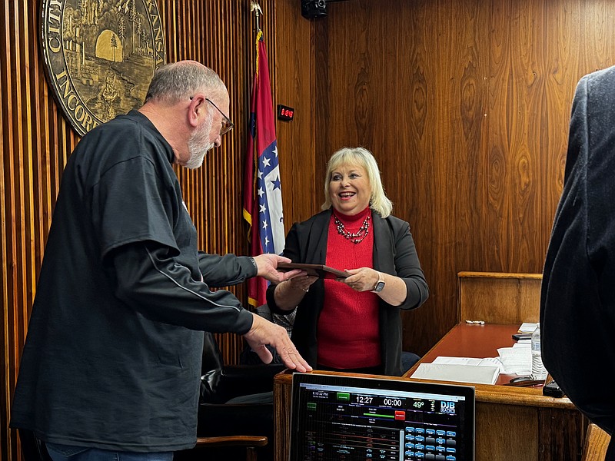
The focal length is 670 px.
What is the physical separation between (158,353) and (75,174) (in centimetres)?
48

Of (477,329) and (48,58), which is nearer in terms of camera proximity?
(48,58)

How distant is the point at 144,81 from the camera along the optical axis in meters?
3.31

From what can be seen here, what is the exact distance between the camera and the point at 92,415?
1608mm

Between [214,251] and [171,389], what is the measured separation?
2.45 metres

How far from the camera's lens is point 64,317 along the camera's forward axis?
5.30 feet

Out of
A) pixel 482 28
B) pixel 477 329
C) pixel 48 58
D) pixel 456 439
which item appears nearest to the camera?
pixel 456 439

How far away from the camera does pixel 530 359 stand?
3.03 metres

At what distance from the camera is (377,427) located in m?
1.61

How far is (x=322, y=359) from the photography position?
2846 millimetres

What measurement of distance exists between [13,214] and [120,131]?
3.67 feet

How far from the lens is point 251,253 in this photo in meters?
4.39

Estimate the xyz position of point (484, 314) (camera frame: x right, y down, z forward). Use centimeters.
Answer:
(121, 57, 460)

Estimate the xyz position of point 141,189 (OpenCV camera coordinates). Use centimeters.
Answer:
(-39, -10, 158)

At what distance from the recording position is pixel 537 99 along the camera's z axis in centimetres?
516

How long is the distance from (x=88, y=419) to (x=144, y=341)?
22cm

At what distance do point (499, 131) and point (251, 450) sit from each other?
369cm

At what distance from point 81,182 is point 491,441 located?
1.17m

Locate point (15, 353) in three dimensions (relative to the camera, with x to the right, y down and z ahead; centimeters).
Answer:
(-111, 47, 257)

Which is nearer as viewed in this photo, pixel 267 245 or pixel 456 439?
pixel 456 439

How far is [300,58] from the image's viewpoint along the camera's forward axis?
5395 mm

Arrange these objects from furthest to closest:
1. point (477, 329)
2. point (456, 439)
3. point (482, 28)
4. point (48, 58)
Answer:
1. point (482, 28)
2. point (477, 329)
3. point (48, 58)
4. point (456, 439)

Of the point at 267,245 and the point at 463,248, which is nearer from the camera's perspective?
the point at 267,245
